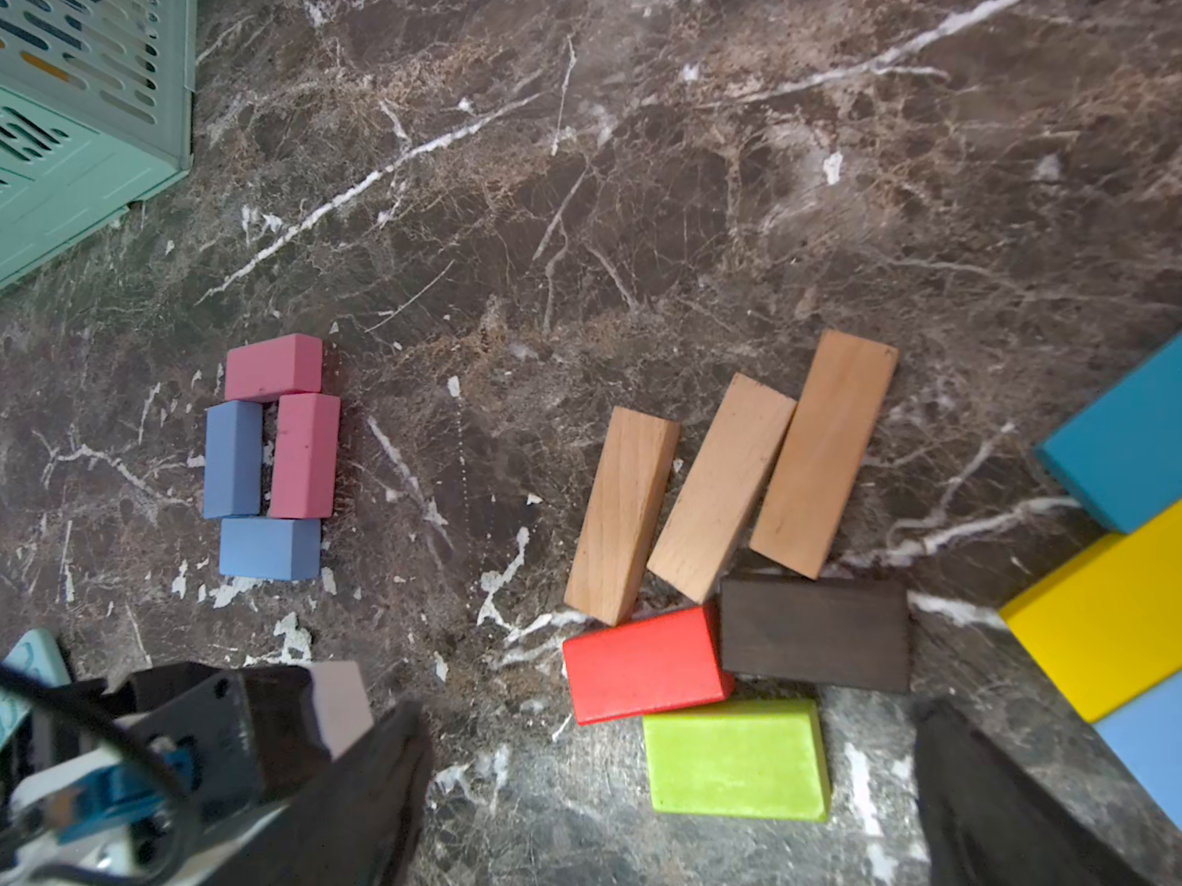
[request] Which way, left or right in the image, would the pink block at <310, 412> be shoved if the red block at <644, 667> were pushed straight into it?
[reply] left
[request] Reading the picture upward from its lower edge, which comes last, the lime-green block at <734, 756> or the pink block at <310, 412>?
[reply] the pink block
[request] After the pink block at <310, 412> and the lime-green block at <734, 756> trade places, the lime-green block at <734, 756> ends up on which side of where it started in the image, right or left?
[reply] left
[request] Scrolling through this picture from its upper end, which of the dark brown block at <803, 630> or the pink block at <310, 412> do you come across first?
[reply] the pink block
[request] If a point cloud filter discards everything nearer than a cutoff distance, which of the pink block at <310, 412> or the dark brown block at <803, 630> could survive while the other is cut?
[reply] the pink block
